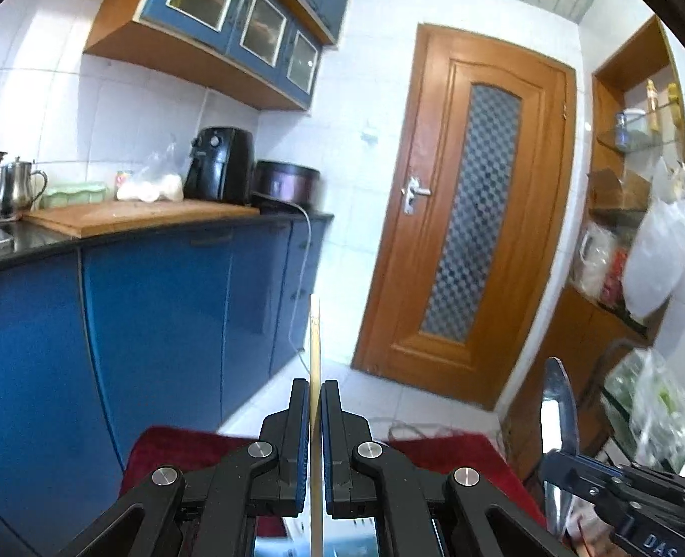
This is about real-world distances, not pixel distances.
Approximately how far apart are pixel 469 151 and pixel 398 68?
56.1 centimetres

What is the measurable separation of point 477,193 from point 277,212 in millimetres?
909

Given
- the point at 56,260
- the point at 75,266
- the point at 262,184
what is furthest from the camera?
the point at 262,184

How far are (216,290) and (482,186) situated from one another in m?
1.214

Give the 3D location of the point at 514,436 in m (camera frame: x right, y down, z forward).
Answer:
(0.820, 0.703, 1.140)

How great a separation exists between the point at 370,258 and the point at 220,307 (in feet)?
2.840

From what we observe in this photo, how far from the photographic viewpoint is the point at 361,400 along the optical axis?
1.415 m

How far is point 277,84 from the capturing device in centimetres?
111.5

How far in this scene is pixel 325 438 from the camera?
0.285ft

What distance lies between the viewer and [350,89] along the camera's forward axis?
1.397m

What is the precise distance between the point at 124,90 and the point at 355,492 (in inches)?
48.85

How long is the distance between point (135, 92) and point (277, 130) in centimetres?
86.0

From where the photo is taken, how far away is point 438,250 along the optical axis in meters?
1.414

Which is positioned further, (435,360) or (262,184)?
(435,360)

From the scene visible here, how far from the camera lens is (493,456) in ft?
1.378

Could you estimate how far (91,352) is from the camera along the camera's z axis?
1.456 feet

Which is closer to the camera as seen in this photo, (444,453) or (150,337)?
(444,453)

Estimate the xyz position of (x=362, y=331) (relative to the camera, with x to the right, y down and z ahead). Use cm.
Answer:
(10.7, 27.6, 159.4)

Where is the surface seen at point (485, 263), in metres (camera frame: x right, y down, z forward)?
(0.685, -0.085, 1.379)

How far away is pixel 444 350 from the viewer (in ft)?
4.920

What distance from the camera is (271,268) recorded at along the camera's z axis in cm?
112.1

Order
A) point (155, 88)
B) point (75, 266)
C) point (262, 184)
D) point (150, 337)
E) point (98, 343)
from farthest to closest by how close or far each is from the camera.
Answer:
point (262, 184) > point (155, 88) > point (150, 337) > point (98, 343) > point (75, 266)

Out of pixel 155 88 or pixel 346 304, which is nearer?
pixel 155 88
